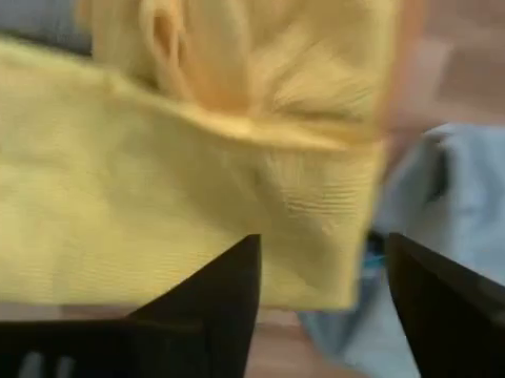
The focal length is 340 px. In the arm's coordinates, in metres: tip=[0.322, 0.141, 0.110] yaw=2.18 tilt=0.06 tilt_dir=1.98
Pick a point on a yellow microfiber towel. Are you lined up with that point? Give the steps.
Yellow microfiber towel: pixel (133, 177)
Where the gripper would land: (311, 202)
Error right in the picture: about -0.079 m
Error up in the picture: about 0.006 m
Picture right, in the arm's axes = (cos(yaw), sin(yaw)) = (cos(2.18), sin(2.18)) = (-0.572, 0.820)
Picture up, in the arm's axes = (-sin(yaw), cos(yaw)) = (-0.820, -0.572)
Move = error right * picture right + error up * picture up = -0.079 * (-0.572, 0.820) + 0.006 * (-0.820, -0.572) = (0.040, -0.068) m
New position = tip + move = (0.322, 0.141) + (0.040, -0.068) = (0.362, 0.073) m
Length of the move = sqrt(0.040^2 + (-0.068)^2) = 0.079 m
Lined up (within 0.02 m)? 0.079 >= 0.02, so no
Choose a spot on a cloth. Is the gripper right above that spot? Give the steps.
Cloth: pixel (469, 187)
Where the gripper would land: (311, 202)
Error right in the picture: about 0.103 m
Error up in the picture: about -0.017 m (measured parallel to the ground, though from here the point appears above the landing spot)
Picture right, in the arm's axes = (cos(yaw), sin(yaw)) = (cos(2.18), sin(2.18)) = (-0.572, 0.820)
Picture up, in the arm's axes = (-sin(yaw), cos(yaw)) = (-0.820, -0.572)
Move = error right * picture right + error up * picture up = 0.103 * (-0.572, 0.820) + (-0.017) * (-0.820, -0.572) = (-0.045, 0.094) m
New position = tip + move = (0.322, 0.141) + (-0.045, 0.094) = (0.277, 0.235) m
Length of the move = sqrt((-0.045)^2 + 0.094^2) = 0.104 m
Lined up (within 0.02 m)? 0.104 >= 0.02, so no
